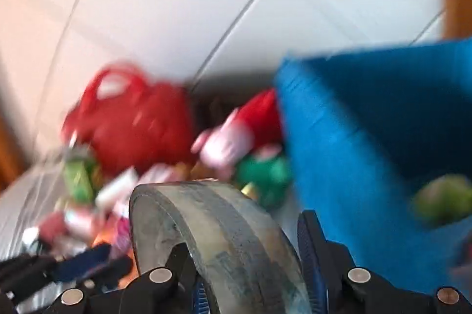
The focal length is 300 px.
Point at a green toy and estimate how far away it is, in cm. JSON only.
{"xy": [267, 179], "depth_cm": 53.1}
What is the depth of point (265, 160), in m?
0.538
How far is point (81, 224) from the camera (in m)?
0.493
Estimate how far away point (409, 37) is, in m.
0.672
